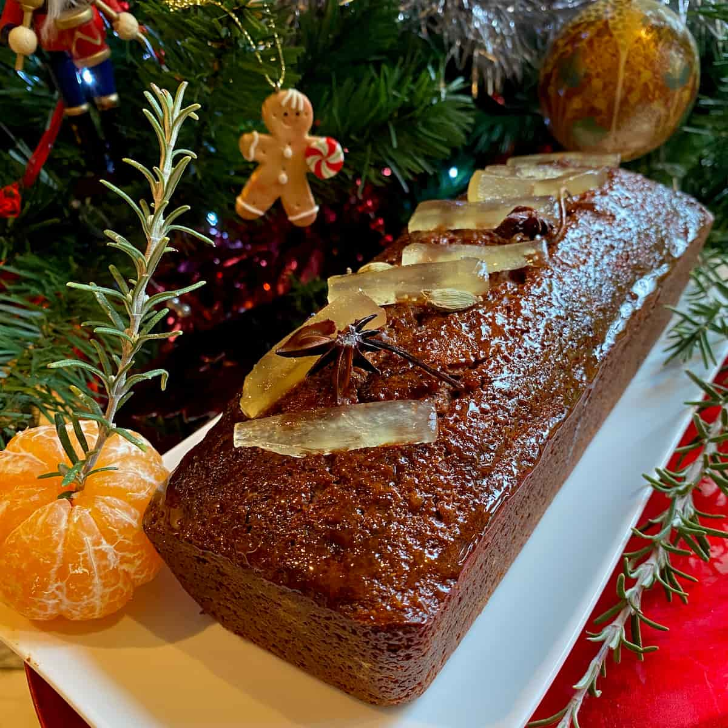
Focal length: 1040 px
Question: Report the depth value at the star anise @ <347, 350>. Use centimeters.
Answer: I'd estimate 33.0 centimeters.

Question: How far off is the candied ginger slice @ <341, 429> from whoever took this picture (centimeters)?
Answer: It's about 32.2 centimeters away.

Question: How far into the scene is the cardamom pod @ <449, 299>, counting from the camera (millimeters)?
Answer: 361 millimeters, roughly.

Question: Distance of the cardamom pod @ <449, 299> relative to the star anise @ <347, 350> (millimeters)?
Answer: Best guess: 51 millimeters.

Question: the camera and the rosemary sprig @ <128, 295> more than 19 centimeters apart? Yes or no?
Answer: yes

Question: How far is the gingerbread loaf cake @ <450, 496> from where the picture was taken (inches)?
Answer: Close to 12.5 inches.

